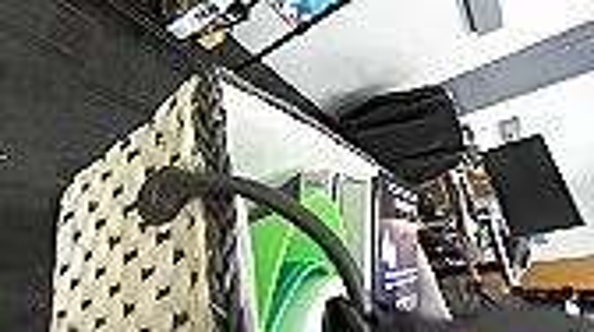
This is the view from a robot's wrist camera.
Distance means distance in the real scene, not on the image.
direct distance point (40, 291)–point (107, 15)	982 mm
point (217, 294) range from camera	147 mm
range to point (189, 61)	1486 mm
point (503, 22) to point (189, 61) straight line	1562 mm
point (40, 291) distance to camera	798 mm
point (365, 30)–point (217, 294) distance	1777 mm
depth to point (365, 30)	1666 mm
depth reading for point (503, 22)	1575 mm
